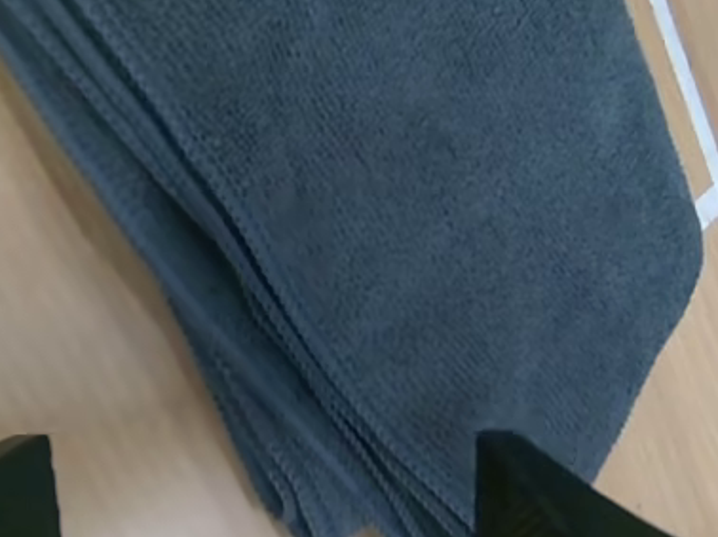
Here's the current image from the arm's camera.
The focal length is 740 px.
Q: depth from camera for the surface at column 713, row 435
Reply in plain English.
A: It's about 0.284 metres away.
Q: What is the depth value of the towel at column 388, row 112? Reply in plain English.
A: Maybe 0.166 metres.
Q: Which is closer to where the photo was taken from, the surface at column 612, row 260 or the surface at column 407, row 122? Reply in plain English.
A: Going with the surface at column 407, row 122.
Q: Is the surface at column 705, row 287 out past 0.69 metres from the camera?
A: no
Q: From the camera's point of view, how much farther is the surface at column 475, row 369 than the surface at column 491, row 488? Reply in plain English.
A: The surface at column 475, row 369 is 0.071 metres farther back.
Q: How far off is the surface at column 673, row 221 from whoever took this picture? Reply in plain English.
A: The surface at column 673, row 221 sits about 0.232 metres away.
